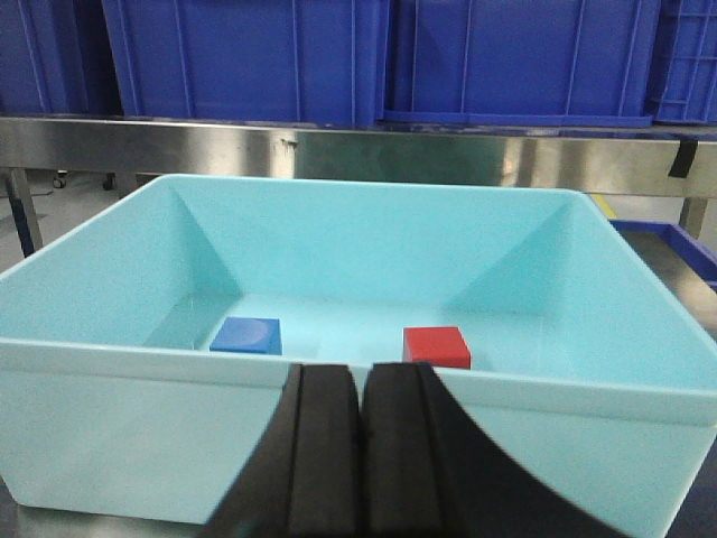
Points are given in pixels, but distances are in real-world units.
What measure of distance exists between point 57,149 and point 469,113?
48.2 cm

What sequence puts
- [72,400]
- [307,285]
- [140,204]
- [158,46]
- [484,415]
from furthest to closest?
[158,46] → [307,285] → [140,204] → [72,400] → [484,415]

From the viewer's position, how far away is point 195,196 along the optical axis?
1.376 ft

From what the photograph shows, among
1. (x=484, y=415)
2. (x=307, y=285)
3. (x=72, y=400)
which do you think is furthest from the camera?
(x=307, y=285)

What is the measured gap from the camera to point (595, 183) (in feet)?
1.822

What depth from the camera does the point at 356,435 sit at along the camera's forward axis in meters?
0.088

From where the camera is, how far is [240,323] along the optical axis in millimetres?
340

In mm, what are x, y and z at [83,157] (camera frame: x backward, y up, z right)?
(-616, 102, -305)

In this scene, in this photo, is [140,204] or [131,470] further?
[140,204]

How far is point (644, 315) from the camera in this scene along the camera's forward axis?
26.9cm

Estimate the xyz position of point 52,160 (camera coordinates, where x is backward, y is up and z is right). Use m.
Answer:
(-0.623, 0.099, -0.343)

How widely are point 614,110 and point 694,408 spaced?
584 mm

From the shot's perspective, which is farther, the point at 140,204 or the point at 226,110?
the point at 226,110

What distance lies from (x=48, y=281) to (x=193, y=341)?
11.5 cm

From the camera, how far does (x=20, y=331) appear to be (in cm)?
27.6

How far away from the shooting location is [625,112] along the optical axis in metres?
0.698

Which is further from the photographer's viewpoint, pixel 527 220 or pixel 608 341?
pixel 527 220

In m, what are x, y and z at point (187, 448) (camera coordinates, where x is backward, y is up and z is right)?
(-0.239, -0.086, -0.074)

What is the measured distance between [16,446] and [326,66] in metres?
0.526

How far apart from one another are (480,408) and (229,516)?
0.158 metres

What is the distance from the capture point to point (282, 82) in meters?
0.667

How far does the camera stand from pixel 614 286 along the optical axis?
0.307m

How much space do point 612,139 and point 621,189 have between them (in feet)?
0.173
